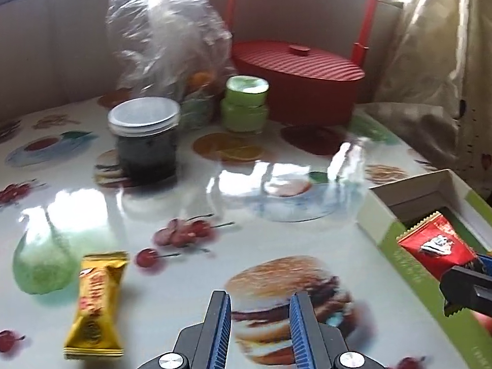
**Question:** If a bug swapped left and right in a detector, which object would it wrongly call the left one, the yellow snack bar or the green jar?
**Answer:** The green jar.

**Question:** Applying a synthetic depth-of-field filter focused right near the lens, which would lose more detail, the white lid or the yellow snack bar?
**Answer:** The white lid.

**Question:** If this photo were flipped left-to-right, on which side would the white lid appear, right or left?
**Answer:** Right.

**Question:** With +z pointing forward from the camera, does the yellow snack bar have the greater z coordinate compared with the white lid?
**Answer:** No.

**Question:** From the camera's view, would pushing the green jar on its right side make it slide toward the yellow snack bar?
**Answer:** Yes.

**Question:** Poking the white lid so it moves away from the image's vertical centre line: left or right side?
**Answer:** Right.

